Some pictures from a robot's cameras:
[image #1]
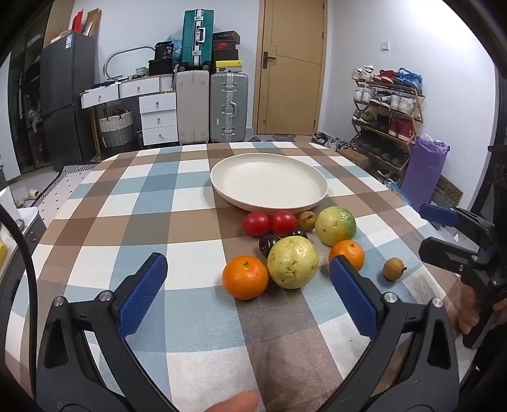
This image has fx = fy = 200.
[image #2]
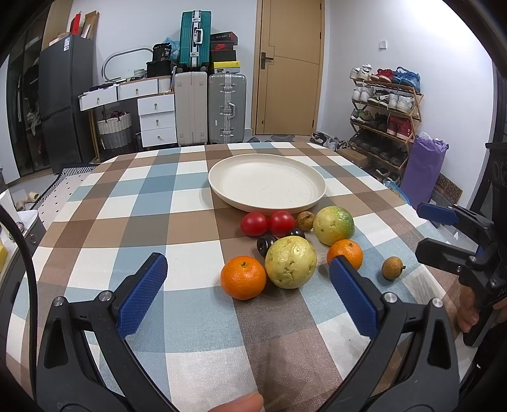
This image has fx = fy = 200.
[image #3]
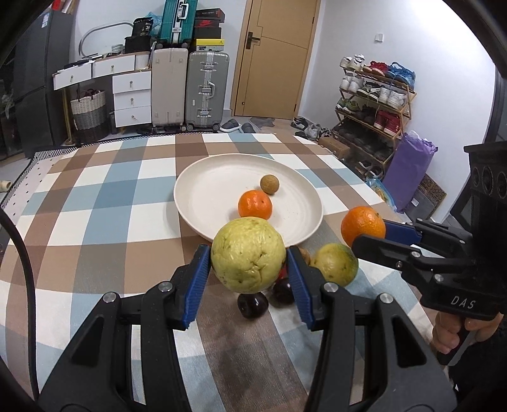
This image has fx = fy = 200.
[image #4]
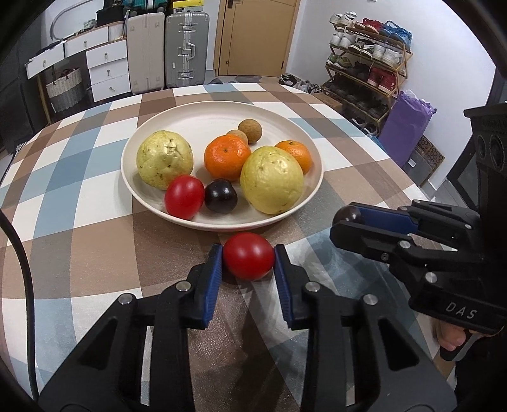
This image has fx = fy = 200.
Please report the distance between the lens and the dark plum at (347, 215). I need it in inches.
4.6 in
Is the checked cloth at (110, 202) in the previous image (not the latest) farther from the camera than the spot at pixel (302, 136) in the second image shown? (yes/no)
no
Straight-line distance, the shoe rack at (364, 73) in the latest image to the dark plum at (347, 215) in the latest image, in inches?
62.7 in
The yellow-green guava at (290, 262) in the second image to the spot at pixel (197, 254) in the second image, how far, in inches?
4.2 in
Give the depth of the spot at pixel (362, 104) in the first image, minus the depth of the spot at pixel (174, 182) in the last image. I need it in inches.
50.1 in
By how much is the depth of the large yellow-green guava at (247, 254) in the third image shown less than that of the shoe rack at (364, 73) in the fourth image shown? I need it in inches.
38.2 in
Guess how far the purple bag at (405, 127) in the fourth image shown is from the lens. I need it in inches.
35.6 in
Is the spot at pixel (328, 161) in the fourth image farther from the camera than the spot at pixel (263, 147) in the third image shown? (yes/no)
no
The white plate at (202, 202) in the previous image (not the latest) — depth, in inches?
10.0 in
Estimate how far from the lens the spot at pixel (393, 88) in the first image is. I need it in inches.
42.1 in
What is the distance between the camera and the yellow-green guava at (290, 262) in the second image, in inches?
6.0 in
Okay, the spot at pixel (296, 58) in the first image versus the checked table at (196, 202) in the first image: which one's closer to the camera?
the checked table at (196, 202) in the first image
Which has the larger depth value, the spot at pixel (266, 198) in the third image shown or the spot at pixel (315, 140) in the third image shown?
the spot at pixel (315, 140) in the third image shown
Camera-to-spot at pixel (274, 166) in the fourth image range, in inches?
5.0 in
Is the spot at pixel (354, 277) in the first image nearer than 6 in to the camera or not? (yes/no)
yes
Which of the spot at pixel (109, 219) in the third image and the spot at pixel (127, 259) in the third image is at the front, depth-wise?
the spot at pixel (127, 259) in the third image
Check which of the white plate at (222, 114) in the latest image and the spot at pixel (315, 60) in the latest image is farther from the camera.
the spot at pixel (315, 60) in the latest image
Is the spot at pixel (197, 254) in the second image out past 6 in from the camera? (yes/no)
yes
